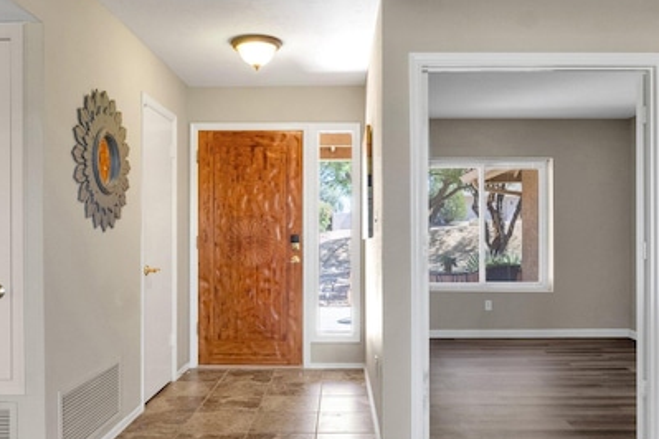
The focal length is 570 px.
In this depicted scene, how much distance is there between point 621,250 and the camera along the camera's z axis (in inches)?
248

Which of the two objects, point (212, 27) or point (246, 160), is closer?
point (212, 27)

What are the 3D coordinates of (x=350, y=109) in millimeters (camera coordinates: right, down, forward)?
(189, -953, 4962)

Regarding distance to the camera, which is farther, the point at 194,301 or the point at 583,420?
the point at 194,301

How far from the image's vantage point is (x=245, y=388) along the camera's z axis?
169 inches

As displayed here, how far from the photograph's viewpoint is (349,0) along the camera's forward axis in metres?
3.12

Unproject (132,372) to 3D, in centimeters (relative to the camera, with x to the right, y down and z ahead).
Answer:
(-125, 98, 361)

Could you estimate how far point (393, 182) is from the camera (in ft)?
9.60

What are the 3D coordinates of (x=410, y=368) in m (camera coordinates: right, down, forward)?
(0.42, 0.77, 2.90)

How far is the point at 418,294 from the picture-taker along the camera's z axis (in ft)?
9.63

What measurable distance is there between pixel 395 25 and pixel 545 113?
3679 mm

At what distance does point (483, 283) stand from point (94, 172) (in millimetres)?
4630

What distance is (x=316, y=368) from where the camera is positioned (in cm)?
490

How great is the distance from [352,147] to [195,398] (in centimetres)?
242

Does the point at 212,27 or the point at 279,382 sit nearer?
the point at 212,27

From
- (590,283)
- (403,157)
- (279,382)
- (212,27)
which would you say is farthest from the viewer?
(590,283)

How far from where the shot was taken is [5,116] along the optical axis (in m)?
2.54

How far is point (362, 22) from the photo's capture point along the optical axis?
11.3 ft

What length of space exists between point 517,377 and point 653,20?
2855mm

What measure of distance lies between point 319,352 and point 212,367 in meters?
0.95

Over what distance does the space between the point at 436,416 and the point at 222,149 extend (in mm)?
2838

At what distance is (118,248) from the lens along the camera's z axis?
11.2ft

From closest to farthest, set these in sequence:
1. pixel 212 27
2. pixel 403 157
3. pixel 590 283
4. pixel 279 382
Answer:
pixel 403 157, pixel 212 27, pixel 279 382, pixel 590 283
